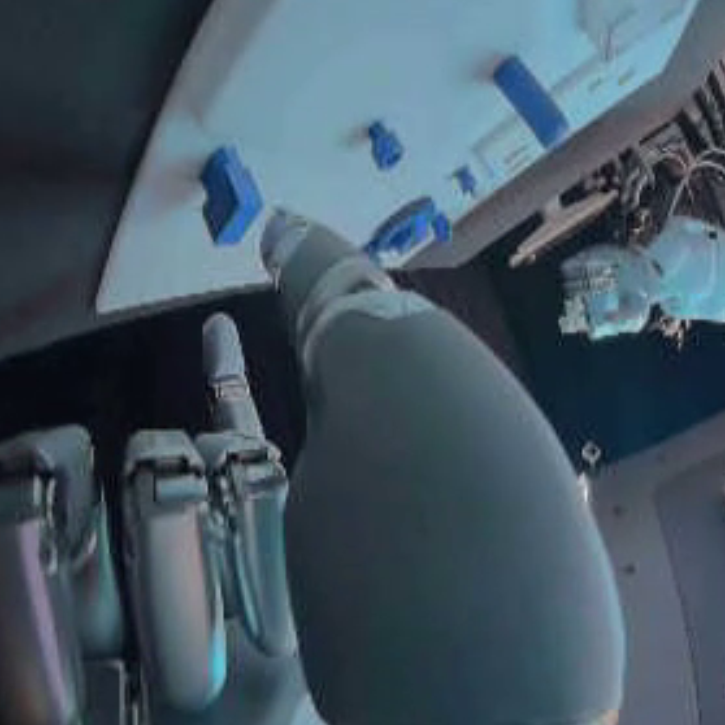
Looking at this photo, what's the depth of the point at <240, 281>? 0.236 m.
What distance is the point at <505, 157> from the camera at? 0.276 m.
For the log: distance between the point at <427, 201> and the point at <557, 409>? 2.778 m.
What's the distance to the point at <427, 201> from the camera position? 0.290 m.
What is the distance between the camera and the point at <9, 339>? 0.117 m.
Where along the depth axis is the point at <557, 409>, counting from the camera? 2.582 m.
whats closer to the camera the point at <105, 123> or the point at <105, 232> The point at <105, 123>.
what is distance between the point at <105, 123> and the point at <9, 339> 0.115 m.
